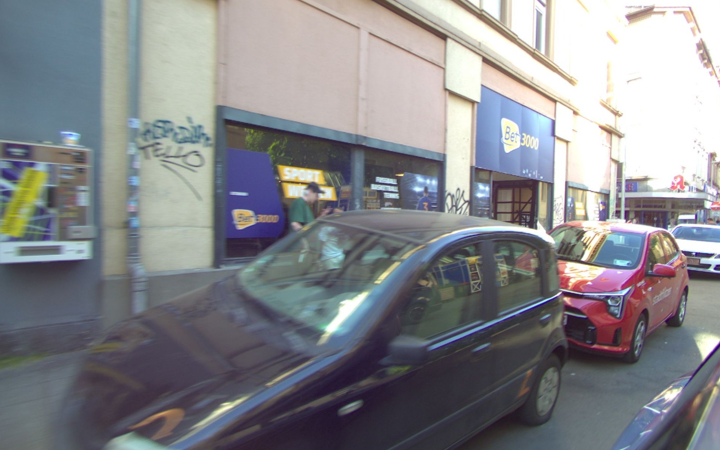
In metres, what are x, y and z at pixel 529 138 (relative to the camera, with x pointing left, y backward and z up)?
(-4.59, -10.23, 2.27)

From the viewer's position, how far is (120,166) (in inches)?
157

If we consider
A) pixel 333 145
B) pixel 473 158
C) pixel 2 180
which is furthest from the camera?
pixel 473 158

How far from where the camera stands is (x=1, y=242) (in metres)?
3.13

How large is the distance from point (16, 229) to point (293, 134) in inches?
127

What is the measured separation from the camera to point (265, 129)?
509 cm

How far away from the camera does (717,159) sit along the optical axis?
35733mm

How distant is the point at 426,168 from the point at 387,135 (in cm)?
176

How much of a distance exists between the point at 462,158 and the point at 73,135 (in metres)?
6.88

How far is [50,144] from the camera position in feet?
11.0

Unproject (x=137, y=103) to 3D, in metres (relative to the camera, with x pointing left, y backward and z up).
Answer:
(2.36, -3.94, 1.24)

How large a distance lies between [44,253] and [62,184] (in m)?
0.62

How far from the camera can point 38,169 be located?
3.27m

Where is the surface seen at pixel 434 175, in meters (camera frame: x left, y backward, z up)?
(-1.51, -7.62, 0.96)

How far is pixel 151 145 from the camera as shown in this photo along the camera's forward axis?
4168mm

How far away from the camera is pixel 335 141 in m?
5.83

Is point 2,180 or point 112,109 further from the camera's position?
point 112,109

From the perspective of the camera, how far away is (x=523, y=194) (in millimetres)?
11370

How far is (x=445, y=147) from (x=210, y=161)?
4.80 m

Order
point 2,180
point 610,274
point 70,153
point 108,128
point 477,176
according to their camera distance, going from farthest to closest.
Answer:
point 477,176, point 610,274, point 108,128, point 70,153, point 2,180

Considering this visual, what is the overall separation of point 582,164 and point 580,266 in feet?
33.1

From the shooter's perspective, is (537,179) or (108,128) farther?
(537,179)

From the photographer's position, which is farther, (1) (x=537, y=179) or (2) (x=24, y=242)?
(1) (x=537, y=179)
